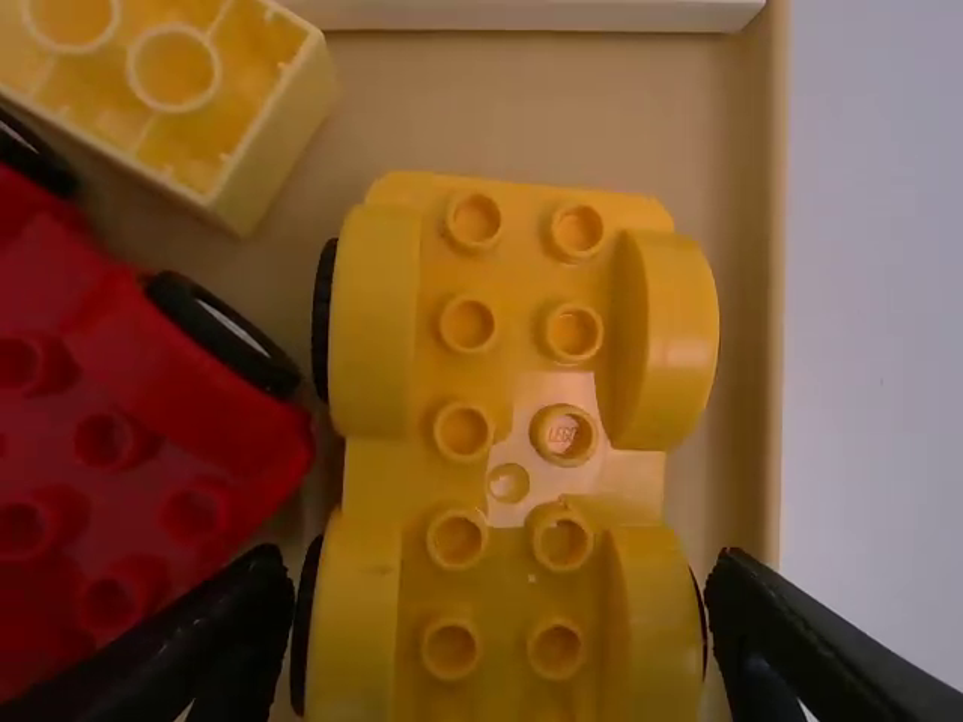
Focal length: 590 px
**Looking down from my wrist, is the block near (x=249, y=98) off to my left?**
Yes.

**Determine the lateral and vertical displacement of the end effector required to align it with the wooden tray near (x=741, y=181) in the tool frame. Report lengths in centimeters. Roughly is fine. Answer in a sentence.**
The sideways and vertical offset from the gripper's axis to the wooden tray near (x=741, y=181) is 5 centimeters right and 5 centimeters up.

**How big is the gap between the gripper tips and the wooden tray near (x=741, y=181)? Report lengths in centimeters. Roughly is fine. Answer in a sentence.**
Measured from the fingertips, the wooden tray near (x=741, y=181) is 9 centimeters away.

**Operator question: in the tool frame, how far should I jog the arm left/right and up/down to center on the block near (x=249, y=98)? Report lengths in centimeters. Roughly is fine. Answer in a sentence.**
The in-plane displacement from the gripper axis to the block near (x=249, y=98) amounts to 4 centimeters left and 7 centimeters up.

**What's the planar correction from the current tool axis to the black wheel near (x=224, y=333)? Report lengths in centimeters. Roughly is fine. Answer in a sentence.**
To center the black wheel near (x=224, y=333) on the tool axis, the gripper moves 4 centimeters left and 4 centimeters up.

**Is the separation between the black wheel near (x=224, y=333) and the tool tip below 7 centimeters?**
Yes.

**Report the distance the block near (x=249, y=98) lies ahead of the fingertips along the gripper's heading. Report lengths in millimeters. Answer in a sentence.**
The block near (x=249, y=98) lies ahead of the gripper tips, along the gripper axis, by 26 millimeters.

